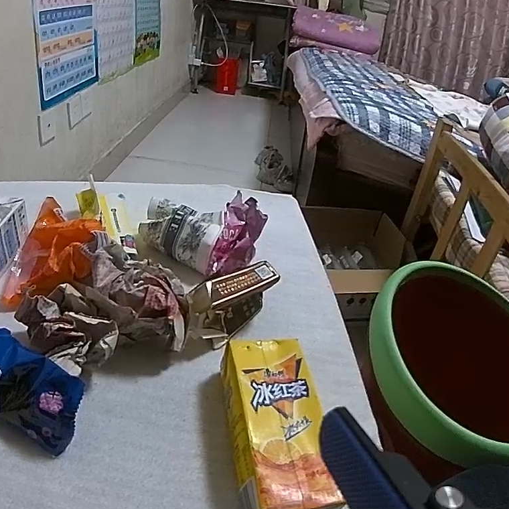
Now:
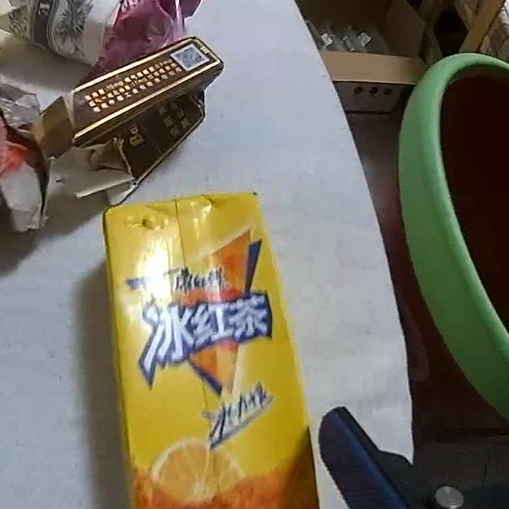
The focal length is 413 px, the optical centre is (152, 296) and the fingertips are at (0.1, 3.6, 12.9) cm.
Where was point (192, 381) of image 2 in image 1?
[274, 413]
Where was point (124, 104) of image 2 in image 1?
[234, 292]
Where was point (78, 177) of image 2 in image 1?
[198, 329]
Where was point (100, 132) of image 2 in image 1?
[223, 305]
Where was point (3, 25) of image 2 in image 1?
[141, 230]
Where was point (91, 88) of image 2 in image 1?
[218, 281]
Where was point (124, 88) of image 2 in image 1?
[233, 284]
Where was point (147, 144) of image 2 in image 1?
[234, 318]
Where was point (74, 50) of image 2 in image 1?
[188, 258]
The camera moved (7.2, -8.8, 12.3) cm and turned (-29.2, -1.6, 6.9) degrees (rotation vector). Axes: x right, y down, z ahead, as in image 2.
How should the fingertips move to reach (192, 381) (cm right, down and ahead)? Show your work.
In image 1: (274, 413)
Lens distortion: small
Corrected for the turn = (274, 413) rotated by (29.2, 1.6, -6.9) degrees = (287, 182)
Disparity in y = 182 - 381 = -199 px
Pixels from centre = 182 - 296 = -114 px
Depth = (focal length * move down - pixels from centre * move ahead) / disparity = (413 * (-8.8) - (-114) * 12.3) / (-199) = (-3634.4 - (-1402.2)) / (-199) = -2232.2 / (-199) = 11.2 cm
Right of the camera = (x - centre x) * depth / focal length = (192 - 152) * 11.2 / 413 = 1.1 cm
Down from the camera = (y - centre y) * depth / focal length = (381 - 296) * 11.2 / 413 = 2.3 cm
From the fingertips = (right, down, depth) - fingertips = (1.1, 2.3, 11.2) - (0.1, 3.6, 12.9) = (1.0, -1.3, -1.7) cm
Is that point where the fingertips would close? maybe
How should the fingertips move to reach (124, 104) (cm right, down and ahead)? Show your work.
In image 1: (234, 292)
Lens distortion: noticeable, but triangulation still works here
Corrected for the turn = (234, 292) rotated by (29.2, 1.6, -6.9) degrees = (245, 46)
Disparity in x = 245 - 124 = 121 px
Pixels from centre = 245 - 152 = 93 px
Depth = (focal length * move right - pixels from centre * move ahead) / disparity = (413 * 7.2 - 93 * 12.3) / 121 = (2973.6 - 1143.9) / 121 = 1829.7 / 121 = 15.1 cm
Right of the camera ≈ -1.1 cm
Down from the camera ≈ -7.6 cm
From the fingertips = (right, down, depth) - fingertips = (-1.1, -7.6, 15.1) - (0.1, 3.6, 12.9) = (-1.2, -11.2, 2.2) cm
Is that point where the fingertips would close? no
